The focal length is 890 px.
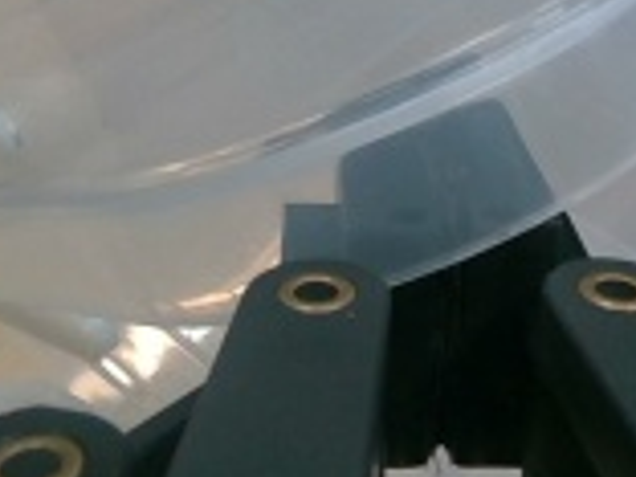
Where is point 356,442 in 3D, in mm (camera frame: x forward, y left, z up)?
(61, -3, -14)

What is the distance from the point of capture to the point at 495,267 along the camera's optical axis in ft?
0.288

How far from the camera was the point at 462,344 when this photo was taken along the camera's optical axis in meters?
0.088

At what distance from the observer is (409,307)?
88 mm

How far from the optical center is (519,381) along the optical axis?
8.8cm

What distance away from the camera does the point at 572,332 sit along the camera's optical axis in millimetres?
72

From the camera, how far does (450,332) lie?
8.9 cm

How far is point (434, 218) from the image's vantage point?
8.9 centimetres

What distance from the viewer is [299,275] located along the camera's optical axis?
81 millimetres

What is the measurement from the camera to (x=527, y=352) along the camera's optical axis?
0.087 m
